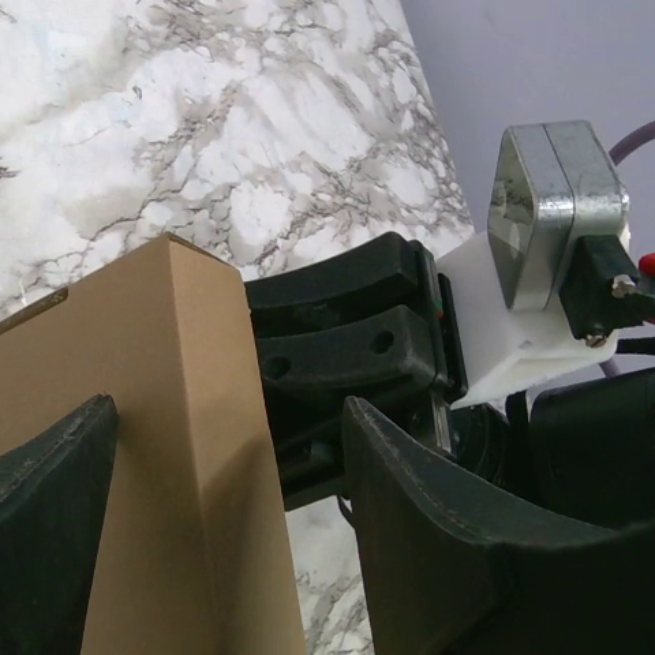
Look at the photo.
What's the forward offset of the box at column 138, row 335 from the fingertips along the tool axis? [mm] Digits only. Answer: 16
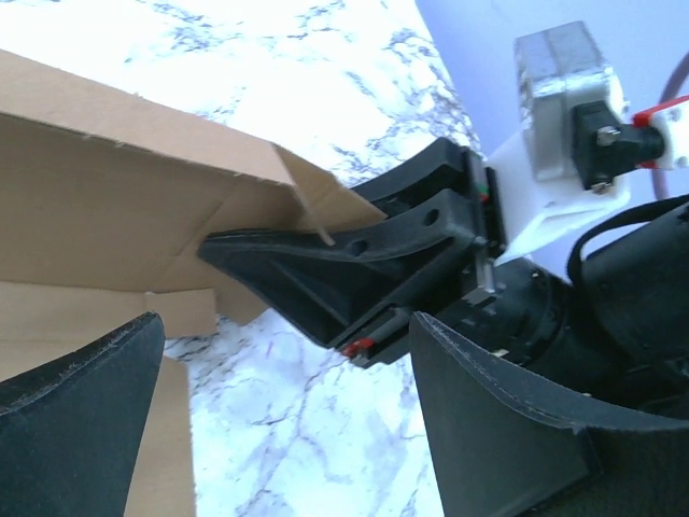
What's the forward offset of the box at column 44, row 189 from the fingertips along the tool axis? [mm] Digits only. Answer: 45
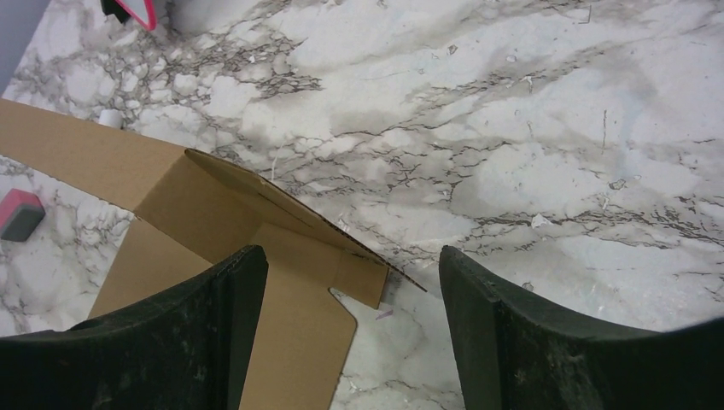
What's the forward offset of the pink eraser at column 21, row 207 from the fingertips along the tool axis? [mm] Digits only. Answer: 171
